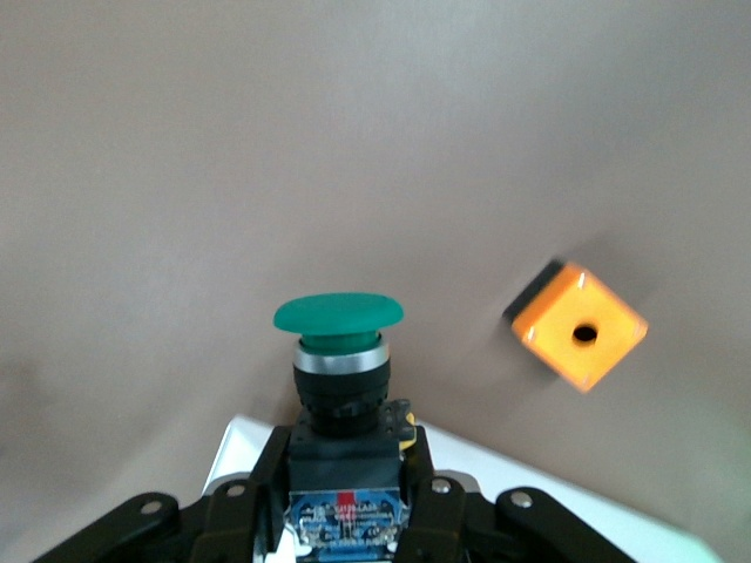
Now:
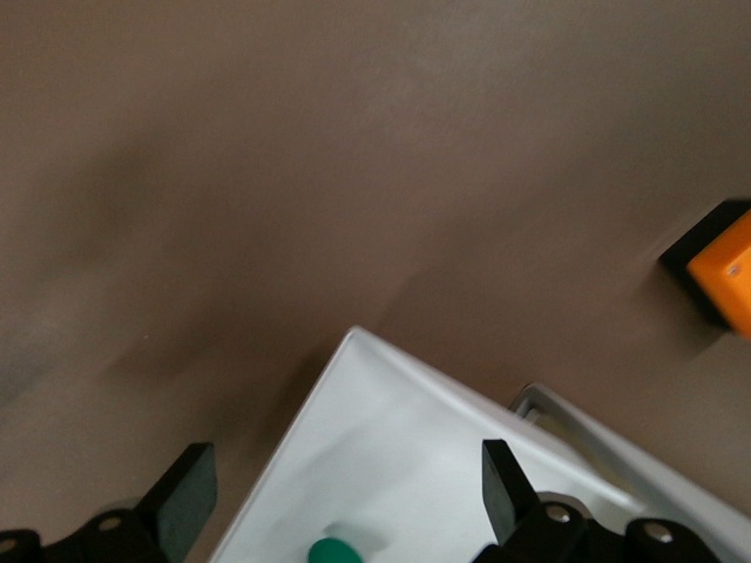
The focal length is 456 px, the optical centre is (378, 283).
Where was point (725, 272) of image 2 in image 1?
[528, 336]
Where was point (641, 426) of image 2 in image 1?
[512, 441]
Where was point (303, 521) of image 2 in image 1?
hidden
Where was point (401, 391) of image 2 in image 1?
hidden
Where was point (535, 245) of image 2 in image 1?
hidden
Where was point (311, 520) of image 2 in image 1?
hidden
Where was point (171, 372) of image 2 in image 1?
[141, 438]
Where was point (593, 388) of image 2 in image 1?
[465, 417]
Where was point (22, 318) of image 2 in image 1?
[31, 414]
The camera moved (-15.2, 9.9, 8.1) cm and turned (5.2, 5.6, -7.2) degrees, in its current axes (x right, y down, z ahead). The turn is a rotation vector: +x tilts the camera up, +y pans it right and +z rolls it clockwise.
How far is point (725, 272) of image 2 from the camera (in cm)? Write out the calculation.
Same point in image 1: (528, 336)
Lens distortion: small
With the camera's turn undone = (528, 336) rotated by (-5.2, -5.6, 7.2) degrees = (472, 392)
Parallax in x = 472 - 725 = -253 px
Pixels from centre = 472 - 378 = 94 px
Depth = (focal length * move right - pixels from centre * move ahead) / parallax = (456 * (-15.2) - 94 * 8.1) / (-253) = (-6931.2 - 761.4) / (-253) = -7692.6 / (-253) = 30.4 cm
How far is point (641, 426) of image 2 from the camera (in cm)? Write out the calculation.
Same point in image 1: (512, 441)
Lens distortion: small
With the camera's turn undone = (512, 441) rotated by (-5.2, -5.6, 7.2) degrees = (445, 498)
Parallax in x = 445 - 641 = -196 px
Pixels from centre = 445 - 378 = 67 px
Depth = (focal length * move right - pixels from centre * move ahead) / parallax = (456 * (-15.2) - 67 * 8.1) / (-196) = (-6931.2 - 542.7) / (-196) = -7473.9 / (-196) = 38.1 cm
